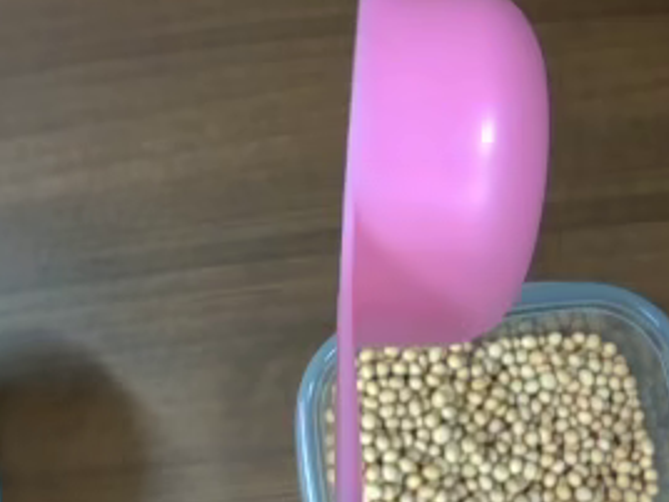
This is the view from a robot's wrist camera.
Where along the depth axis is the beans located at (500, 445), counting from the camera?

13.4 inches

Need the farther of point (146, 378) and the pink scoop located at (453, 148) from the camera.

point (146, 378)

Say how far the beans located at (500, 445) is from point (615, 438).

2.1 inches

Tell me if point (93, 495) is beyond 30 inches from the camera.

no

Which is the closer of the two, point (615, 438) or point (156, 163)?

point (615, 438)

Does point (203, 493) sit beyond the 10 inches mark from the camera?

yes

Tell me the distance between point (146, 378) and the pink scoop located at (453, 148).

12.7 inches

